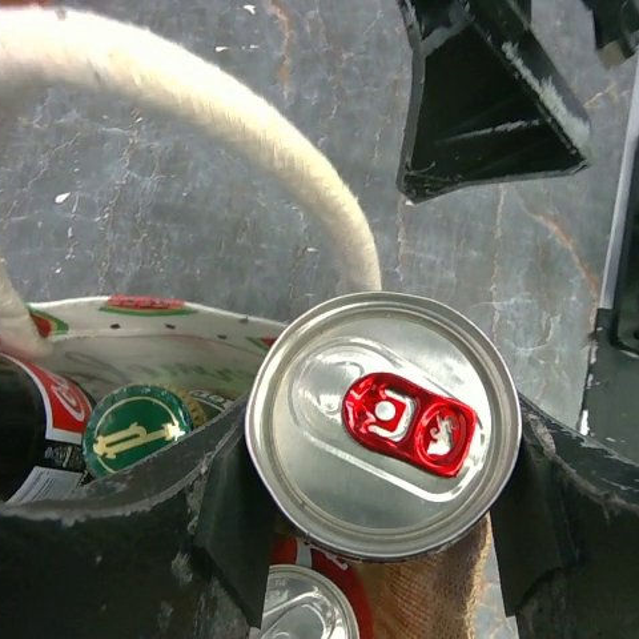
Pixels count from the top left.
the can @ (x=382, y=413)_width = 5 centimeters.
